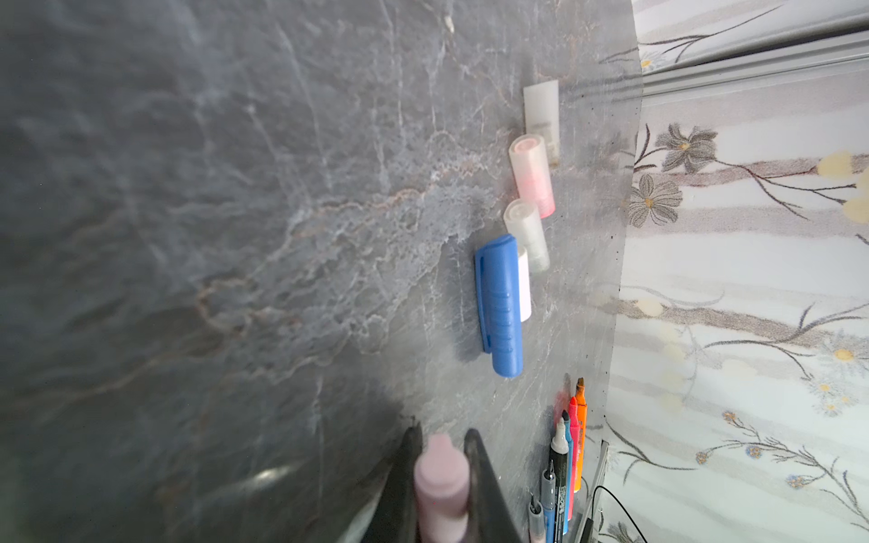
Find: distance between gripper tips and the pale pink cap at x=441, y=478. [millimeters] about 26 mm
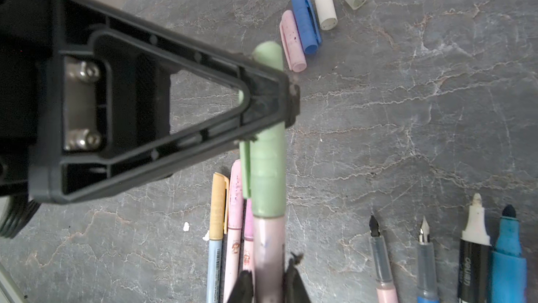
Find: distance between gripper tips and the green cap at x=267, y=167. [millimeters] about 44 mm
